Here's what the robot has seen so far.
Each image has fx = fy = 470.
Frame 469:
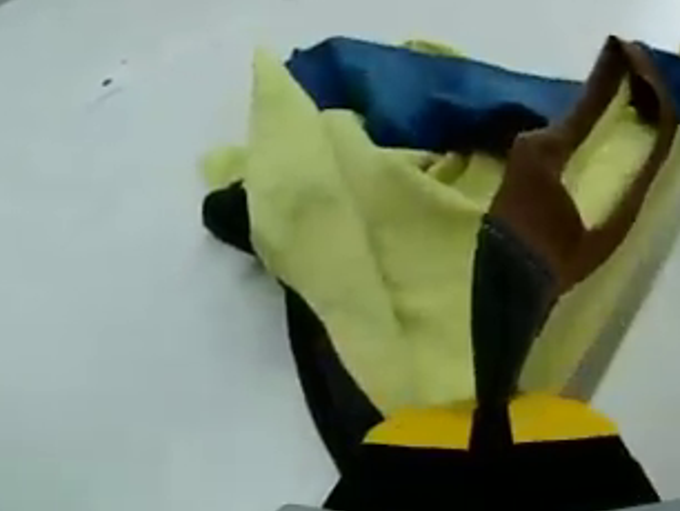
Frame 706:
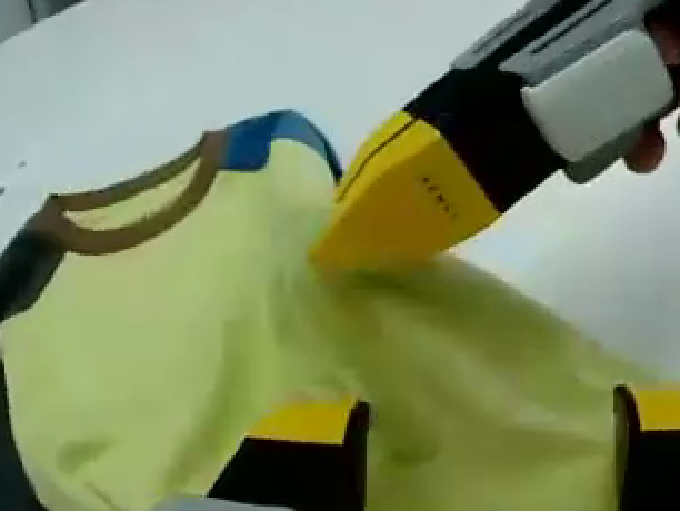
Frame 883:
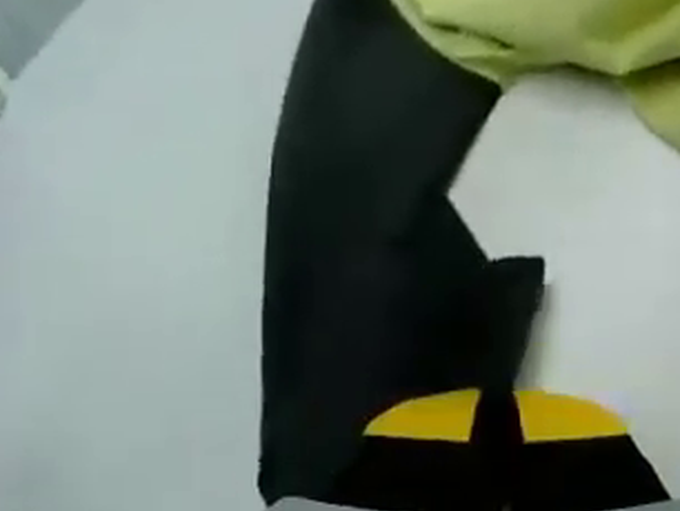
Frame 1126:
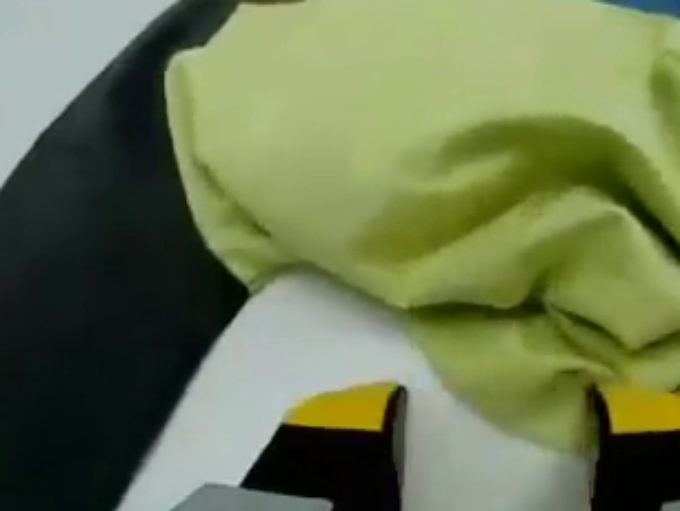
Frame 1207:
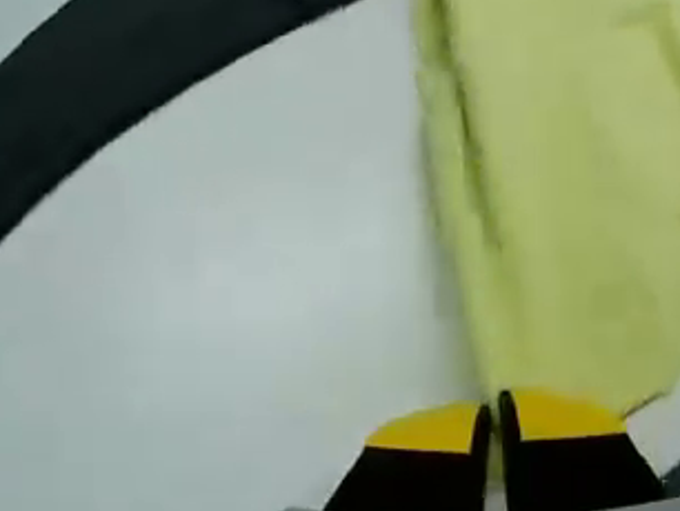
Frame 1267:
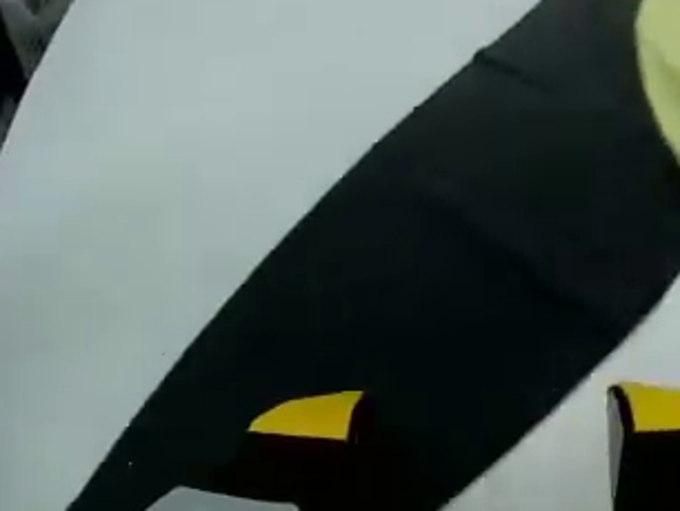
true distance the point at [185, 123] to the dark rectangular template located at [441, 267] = 0.180 m
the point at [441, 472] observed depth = 0.142 m
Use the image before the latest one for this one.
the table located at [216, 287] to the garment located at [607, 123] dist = 0.167 m
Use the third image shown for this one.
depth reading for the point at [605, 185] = 0.136 m
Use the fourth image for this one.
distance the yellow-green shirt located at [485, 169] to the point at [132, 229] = 0.127 m
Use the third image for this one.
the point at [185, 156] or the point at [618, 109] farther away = the point at [185, 156]
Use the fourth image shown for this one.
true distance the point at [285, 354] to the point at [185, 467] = 0.049 m
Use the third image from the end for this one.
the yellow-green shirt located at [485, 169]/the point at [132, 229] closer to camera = the yellow-green shirt located at [485, 169]
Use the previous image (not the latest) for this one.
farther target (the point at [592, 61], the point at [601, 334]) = the point at [592, 61]
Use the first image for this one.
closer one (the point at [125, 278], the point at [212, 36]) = the point at [125, 278]
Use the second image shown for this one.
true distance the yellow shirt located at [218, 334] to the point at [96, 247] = 0.113 m
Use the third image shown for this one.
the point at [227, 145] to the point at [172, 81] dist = 0.117 m
